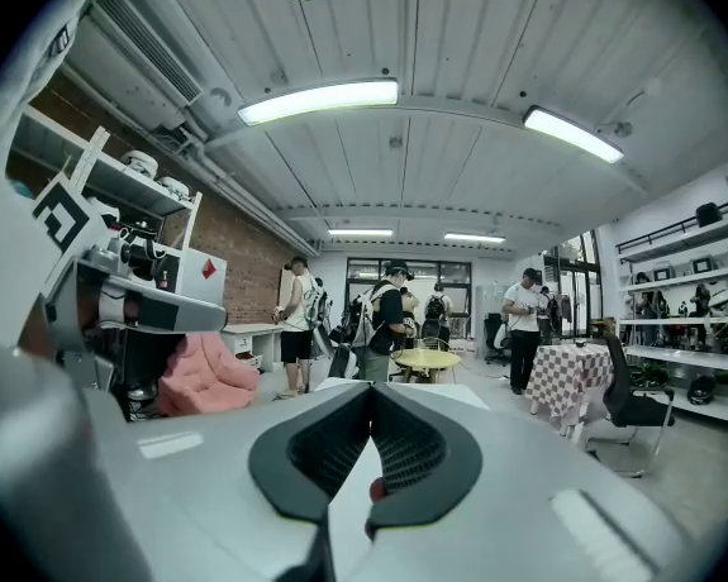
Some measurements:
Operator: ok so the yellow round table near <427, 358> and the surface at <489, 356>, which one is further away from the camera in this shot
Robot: The surface at <489, 356>.
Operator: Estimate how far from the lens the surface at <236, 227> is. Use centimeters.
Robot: 266.4 centimeters.
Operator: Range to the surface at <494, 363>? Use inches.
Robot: 141.6 inches.
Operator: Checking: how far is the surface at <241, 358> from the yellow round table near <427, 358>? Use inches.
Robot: 93.7 inches.
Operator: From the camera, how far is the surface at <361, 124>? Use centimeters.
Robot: 161.1 centimeters.
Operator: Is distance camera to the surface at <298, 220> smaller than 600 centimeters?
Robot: Yes.
